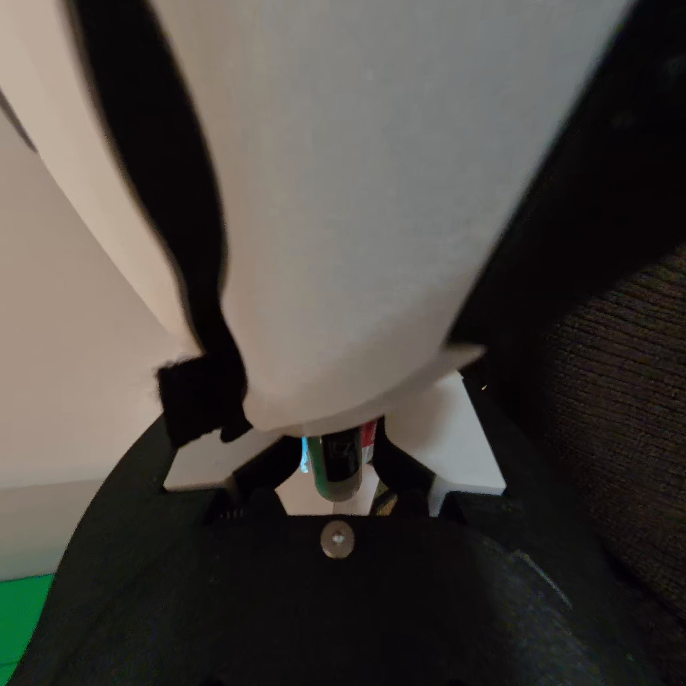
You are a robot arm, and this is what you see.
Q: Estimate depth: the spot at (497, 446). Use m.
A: Estimated at 0.071 metres.
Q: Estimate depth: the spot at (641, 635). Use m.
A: Estimated at 0.163 metres.
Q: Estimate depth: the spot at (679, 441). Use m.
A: Estimated at 0.150 metres.
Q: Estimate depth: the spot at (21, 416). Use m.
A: Estimated at 0.157 metres.
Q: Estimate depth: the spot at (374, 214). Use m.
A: Estimated at 0.019 metres.
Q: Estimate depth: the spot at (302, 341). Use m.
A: Estimated at 0.032 metres.
